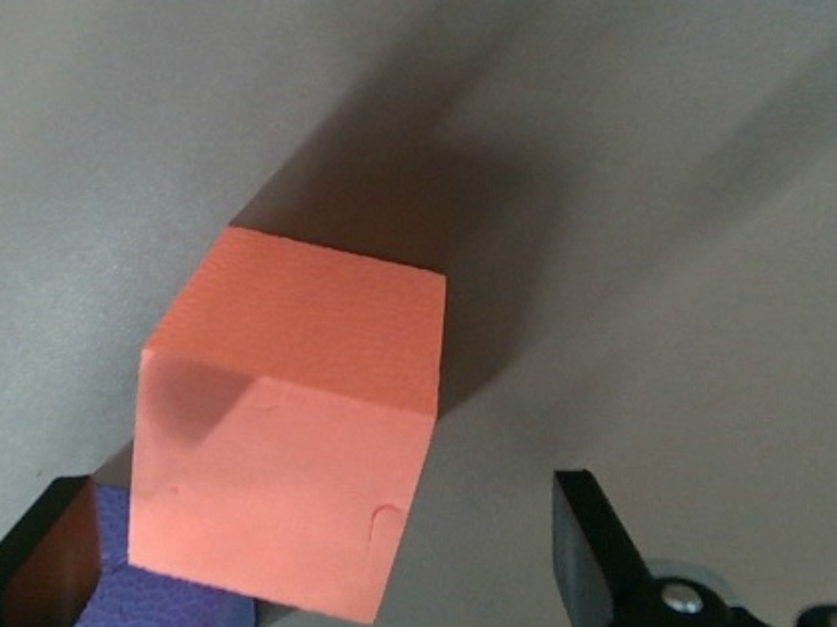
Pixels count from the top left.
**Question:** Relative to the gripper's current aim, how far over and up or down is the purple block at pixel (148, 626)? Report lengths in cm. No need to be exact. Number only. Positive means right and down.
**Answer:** -5, 6

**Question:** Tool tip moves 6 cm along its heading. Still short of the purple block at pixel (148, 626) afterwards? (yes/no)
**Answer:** no

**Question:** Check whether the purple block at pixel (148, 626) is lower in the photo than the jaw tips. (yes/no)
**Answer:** yes

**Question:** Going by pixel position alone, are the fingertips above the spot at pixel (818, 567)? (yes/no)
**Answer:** yes

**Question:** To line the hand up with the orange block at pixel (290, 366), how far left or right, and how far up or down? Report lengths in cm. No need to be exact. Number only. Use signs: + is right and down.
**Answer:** -1, -3

